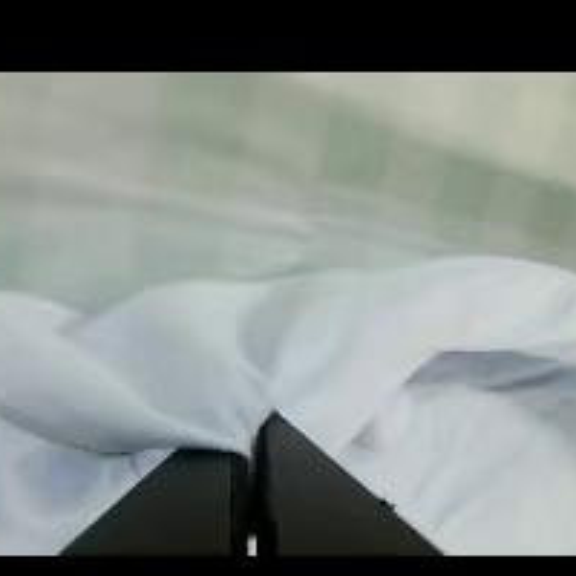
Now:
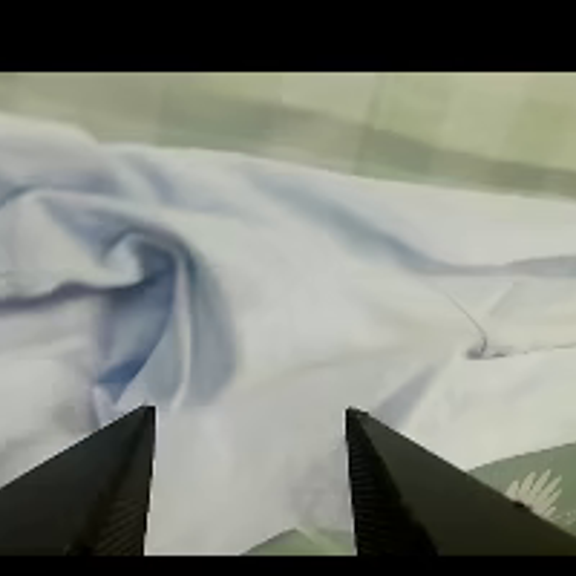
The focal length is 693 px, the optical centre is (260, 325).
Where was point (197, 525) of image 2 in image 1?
out of view
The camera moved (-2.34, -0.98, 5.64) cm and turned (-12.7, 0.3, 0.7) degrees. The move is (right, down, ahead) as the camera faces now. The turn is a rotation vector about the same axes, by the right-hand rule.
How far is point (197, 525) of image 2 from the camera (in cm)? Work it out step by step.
Match in image 1: out of view, so can't triangulate
Depth ≈ 30.6 cm
